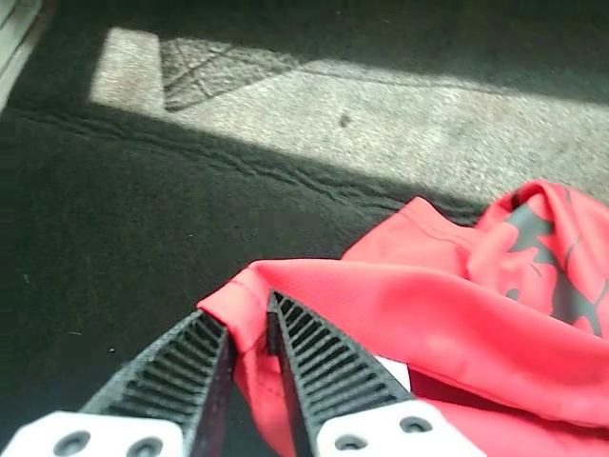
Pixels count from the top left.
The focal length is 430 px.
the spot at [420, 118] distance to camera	31 cm.
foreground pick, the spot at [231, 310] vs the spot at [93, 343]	The spot at [231, 310].
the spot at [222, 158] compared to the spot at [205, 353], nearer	The spot at [205, 353].
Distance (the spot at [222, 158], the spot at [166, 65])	11 cm.
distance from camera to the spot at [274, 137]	33 cm.
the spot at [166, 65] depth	38 cm.
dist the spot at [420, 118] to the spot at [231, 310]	24 cm.
